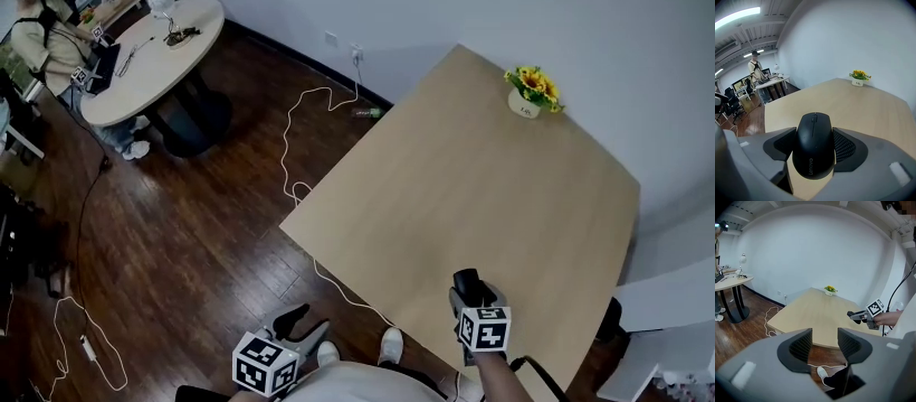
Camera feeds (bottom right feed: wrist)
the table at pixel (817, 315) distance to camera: 47.0 cm
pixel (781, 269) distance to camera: 118.0 cm
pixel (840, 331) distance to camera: 9.7 cm
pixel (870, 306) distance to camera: 21.3 cm
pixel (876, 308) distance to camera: 18.8 cm
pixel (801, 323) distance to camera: 36.0 cm
